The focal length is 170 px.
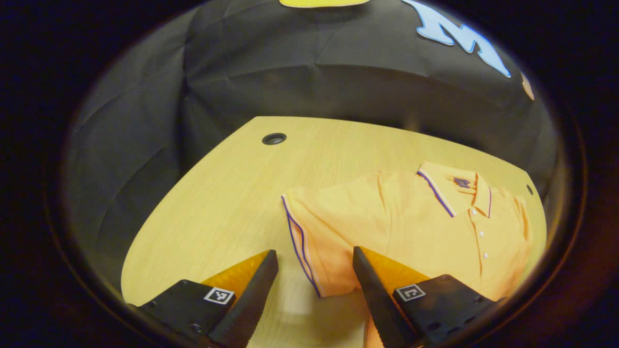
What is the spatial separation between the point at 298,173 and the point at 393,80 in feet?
1.145

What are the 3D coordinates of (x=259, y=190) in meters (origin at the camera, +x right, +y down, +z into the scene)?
(-0.082, 0.031, 0.265)

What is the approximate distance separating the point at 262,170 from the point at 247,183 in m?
0.042

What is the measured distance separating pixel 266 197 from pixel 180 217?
0.548 ft

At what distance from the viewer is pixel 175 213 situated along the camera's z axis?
22.0 cm

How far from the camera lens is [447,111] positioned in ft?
1.036

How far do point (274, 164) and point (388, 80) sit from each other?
0.360 meters

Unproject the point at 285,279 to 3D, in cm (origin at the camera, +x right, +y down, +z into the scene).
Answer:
(-2.9, 13.5, 15.2)

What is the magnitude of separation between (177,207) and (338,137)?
0.381 meters

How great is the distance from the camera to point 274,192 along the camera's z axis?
261 millimetres

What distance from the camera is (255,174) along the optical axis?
0.972 ft

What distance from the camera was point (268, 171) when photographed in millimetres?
302

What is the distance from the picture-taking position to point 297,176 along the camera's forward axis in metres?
0.287

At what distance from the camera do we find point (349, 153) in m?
0.328

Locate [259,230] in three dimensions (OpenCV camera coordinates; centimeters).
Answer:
(-6.8, 8.6, 20.6)

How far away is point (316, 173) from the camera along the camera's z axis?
29.0cm

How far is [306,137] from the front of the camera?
38.1cm
